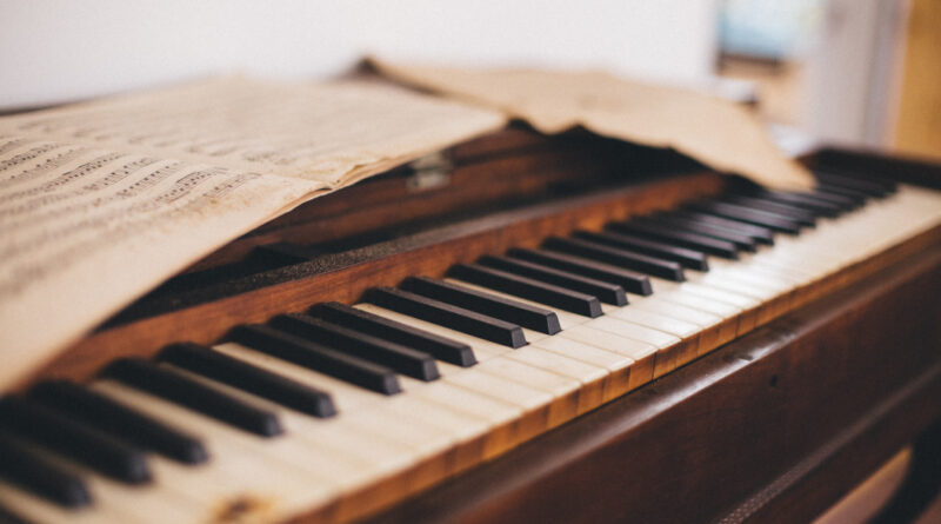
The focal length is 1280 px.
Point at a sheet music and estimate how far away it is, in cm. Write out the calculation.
Location: (619, 113)
Endpoints: (372, 60), (806, 170)
Span in the image = sqrt((806 - 372)**2 + (170 - 60)**2) = 448 px
Physical span ~ 34.5 cm
Depth = focal length * physical span / span in the image = 1280 * 34.5 / 448 = 98.6 cm
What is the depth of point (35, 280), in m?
0.510
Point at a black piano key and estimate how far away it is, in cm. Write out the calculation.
Location: (193, 396)
Endpoints: (111, 363), (282, 431)
Span in the image = sqrt((282 - 111)**2 + (431 - 363)**2) = 184 px
Physical span ~ 7.9 cm
Depth = focal length * physical span / span in the image = 1280 * 7.9 / 184 = 55.0 cm
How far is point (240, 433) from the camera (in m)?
0.522
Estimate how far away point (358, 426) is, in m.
0.532
